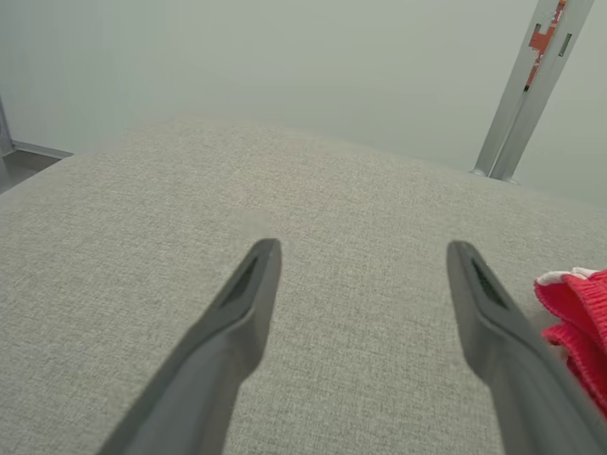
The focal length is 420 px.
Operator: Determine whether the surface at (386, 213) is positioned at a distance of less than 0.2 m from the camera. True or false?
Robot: False.
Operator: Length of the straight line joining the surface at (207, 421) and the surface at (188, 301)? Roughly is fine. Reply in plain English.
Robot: Between the surface at (207, 421) and the surface at (188, 301), the distance is 0.19 m.
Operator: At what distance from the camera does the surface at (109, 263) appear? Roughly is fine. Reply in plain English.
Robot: The image puts the surface at (109, 263) at a depth of 0.27 m.
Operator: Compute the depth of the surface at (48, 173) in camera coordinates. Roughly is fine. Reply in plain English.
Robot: The camera is separated from the surface at (48, 173) by 0.37 m.
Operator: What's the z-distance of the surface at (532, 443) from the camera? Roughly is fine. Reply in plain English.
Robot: From the lens, the surface at (532, 443) is about 0.06 m away.
